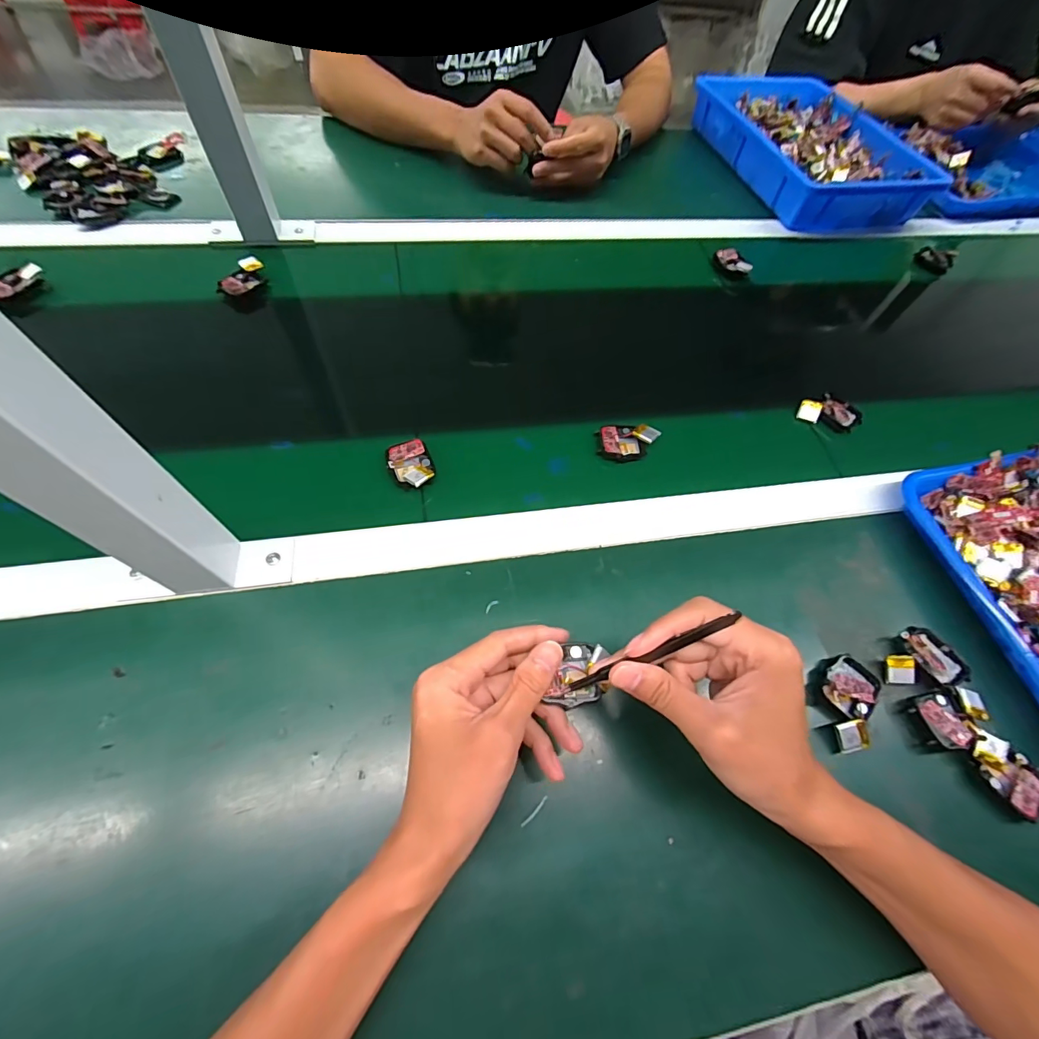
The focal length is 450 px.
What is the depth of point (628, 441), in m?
0.43
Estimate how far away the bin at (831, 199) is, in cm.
72.2
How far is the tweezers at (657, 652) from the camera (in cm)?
26.3
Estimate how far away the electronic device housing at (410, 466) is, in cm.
40.3
